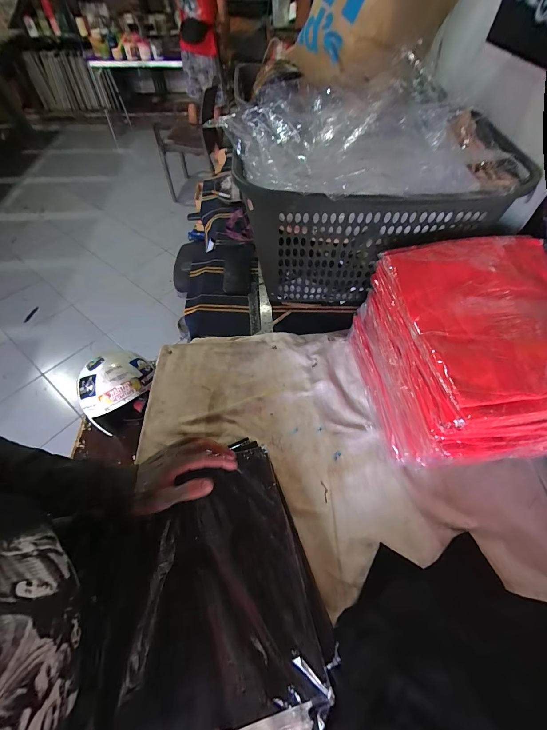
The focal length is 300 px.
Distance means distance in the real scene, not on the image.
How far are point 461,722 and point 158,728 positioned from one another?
1.004 feet

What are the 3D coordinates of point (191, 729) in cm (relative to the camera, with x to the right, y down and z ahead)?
(-9.0, 39.6, 32.5)

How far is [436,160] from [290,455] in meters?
0.599

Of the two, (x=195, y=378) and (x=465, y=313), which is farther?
(x=195, y=378)

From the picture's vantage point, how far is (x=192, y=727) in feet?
1.068

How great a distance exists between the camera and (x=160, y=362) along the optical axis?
0.657 m

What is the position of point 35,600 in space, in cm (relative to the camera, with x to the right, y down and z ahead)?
(-20.5, 20.2, 25.7)

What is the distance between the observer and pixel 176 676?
1.129 feet

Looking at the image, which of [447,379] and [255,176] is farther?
[255,176]

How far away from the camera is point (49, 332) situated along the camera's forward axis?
1.747 meters

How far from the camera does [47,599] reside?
267 mm

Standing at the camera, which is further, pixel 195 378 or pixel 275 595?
pixel 195 378

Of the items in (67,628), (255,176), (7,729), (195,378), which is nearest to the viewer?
(7,729)

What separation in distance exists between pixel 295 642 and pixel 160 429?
38.1 centimetres

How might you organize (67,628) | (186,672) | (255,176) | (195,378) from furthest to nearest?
(195,378)
(255,176)
(186,672)
(67,628)

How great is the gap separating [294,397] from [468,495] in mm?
346

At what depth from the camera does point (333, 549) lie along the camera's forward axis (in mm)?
473

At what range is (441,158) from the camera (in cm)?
54.1

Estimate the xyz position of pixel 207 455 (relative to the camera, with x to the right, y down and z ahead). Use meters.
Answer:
(-0.099, 0.135, 0.444)

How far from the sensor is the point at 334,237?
1.966 ft

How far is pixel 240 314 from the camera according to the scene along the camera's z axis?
2.503 ft

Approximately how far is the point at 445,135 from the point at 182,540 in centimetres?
78.2

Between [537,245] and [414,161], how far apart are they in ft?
0.838
